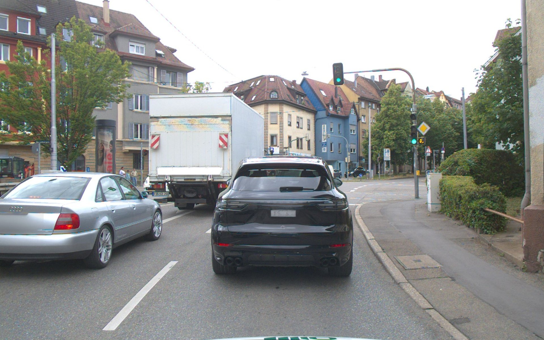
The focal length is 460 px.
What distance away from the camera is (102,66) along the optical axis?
29.4 m

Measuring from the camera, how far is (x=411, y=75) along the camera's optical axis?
2008 cm

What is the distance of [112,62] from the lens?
93.0 ft

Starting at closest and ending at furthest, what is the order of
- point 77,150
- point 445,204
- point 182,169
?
point 445,204, point 182,169, point 77,150

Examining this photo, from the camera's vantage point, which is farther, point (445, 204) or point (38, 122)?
point (38, 122)

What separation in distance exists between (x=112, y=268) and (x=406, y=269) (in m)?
4.35

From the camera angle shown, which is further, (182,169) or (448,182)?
(182,169)

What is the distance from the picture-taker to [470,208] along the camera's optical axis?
9364 mm

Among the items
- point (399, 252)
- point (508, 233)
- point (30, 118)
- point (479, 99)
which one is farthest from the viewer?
point (30, 118)

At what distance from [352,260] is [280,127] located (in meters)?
62.7

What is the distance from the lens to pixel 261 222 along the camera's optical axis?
18.7 ft

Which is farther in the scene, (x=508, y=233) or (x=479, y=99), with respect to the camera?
(x=479, y=99)

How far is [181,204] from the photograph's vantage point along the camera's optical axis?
600 inches

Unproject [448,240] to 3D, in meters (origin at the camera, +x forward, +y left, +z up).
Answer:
(8.41, -3.16, -1.29)

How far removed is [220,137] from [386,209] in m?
5.61

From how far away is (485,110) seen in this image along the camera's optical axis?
17.3m

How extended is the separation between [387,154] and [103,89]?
44.3 metres

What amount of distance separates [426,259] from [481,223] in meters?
2.19

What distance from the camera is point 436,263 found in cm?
681

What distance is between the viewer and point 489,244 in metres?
7.89

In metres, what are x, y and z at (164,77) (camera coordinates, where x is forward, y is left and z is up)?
(56.37, 13.83, 10.58)

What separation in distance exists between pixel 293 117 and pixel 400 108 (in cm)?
1709

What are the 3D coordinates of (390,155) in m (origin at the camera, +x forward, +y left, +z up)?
(63.24, -15.82, 1.47)
